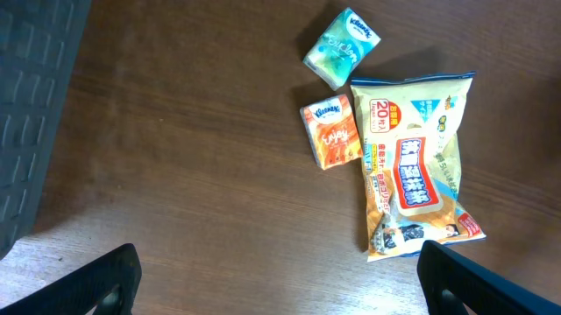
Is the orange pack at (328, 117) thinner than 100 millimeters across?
yep
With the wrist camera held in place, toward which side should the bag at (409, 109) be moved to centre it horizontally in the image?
left
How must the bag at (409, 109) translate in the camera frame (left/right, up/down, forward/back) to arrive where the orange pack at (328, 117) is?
left: 93 millimeters; down: 10 millimeters; back: 8 millimeters
